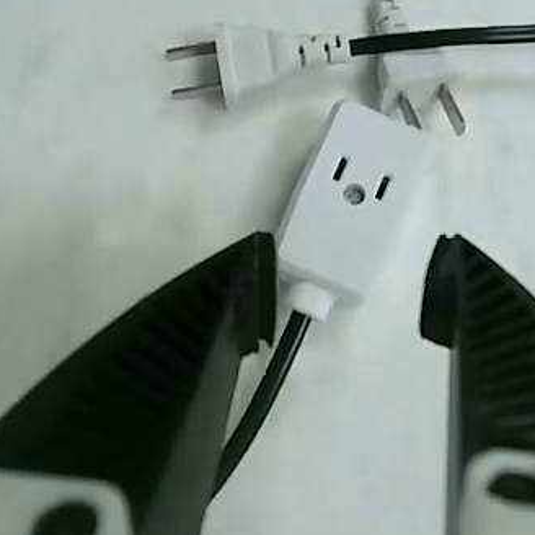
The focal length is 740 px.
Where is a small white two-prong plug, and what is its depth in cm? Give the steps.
Location: (256, 56)
Edge pixels: (244, 26), (267, 85)
Span in pixels = √((267 - 244)² + (85 - 26)²) = 63 px
Actual span ≈ 1.9 cm
Depth = focal length · actual span / span in pixels = 740 · 1.9 / 63 = 22.3 cm
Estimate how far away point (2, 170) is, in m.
0.21
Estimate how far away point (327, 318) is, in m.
0.20
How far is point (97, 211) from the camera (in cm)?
20.8
